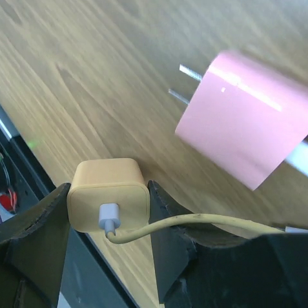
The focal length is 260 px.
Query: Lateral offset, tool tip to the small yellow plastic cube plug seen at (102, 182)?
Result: Left by 0.3 cm
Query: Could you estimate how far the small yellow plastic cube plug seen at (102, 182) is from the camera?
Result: 13.2 cm
